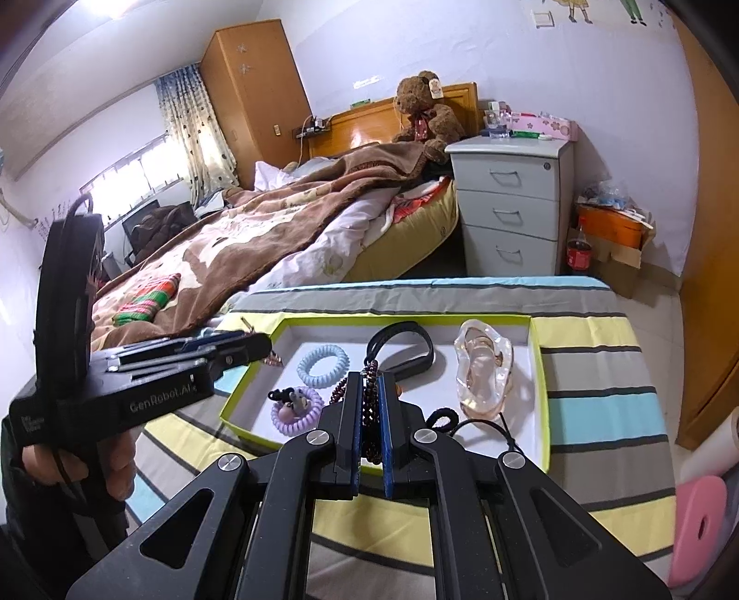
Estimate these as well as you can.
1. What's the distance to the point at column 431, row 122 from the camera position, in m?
0.918
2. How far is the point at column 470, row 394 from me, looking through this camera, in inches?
7.5
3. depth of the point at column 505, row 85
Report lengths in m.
0.857
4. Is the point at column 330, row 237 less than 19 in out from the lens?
nope
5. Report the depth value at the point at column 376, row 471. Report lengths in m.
0.189
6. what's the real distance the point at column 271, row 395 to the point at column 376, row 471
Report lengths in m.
0.128
